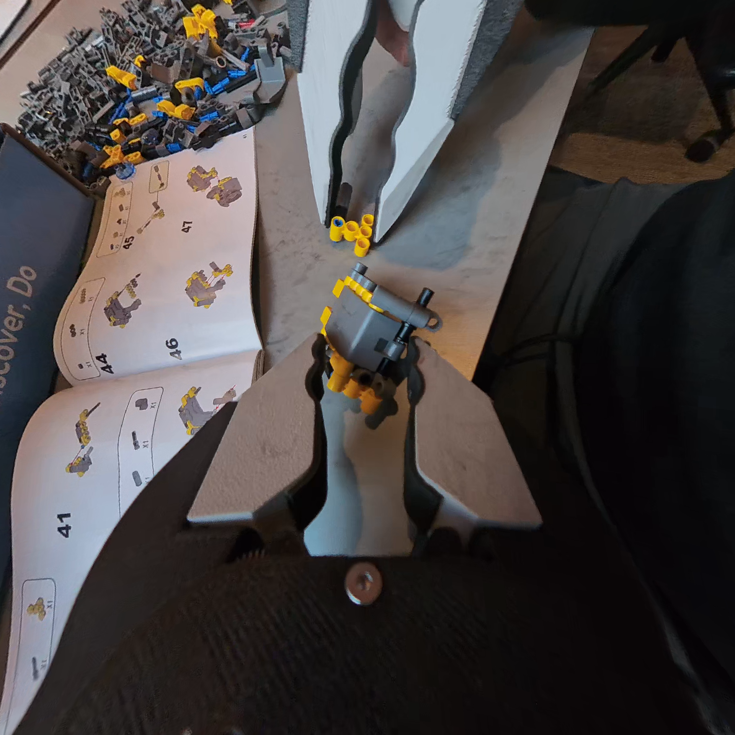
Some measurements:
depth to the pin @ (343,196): 177 millimeters
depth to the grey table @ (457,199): 178 millimeters
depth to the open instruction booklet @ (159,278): 189 millimeters
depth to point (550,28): 200 millimeters
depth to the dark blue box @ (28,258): 191 millimeters
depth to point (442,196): 181 millimeters
